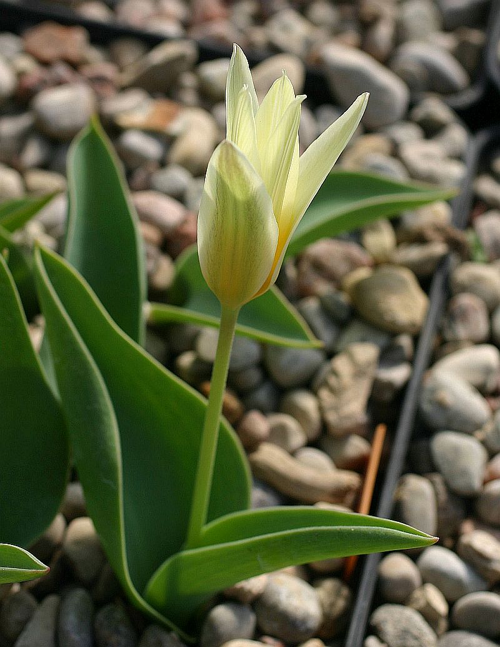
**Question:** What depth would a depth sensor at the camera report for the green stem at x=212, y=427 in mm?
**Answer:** 332 millimeters

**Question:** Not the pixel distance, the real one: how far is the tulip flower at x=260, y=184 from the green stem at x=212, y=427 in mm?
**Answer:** 86 millimeters

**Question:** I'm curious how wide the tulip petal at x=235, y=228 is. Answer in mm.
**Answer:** 19 millimeters

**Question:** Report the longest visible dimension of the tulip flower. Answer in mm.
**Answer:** 58 millimeters

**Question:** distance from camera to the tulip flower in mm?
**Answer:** 275 millimeters

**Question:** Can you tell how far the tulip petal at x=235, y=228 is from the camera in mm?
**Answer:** 282 millimeters

